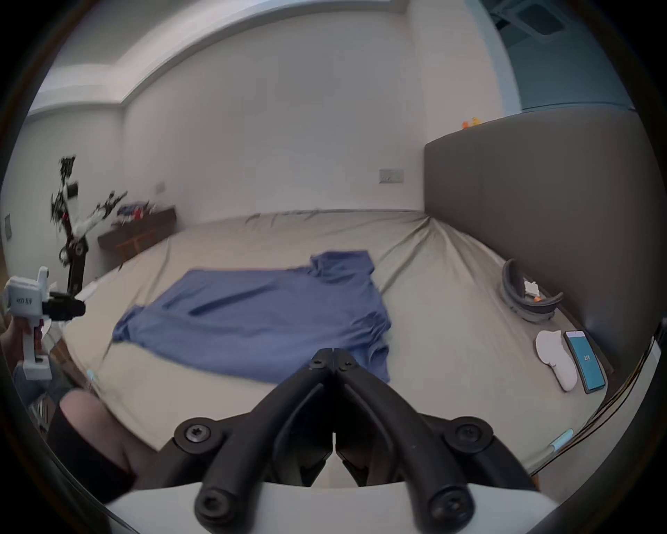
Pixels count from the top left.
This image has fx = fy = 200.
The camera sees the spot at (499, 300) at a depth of 13.6 in.
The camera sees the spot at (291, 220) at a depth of 45.8 in.
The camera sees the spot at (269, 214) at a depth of 55.8 in.
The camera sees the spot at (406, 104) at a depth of 39.7 in.
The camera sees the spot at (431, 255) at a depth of 23.1 in.
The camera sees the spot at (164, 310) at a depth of 15.1 in.
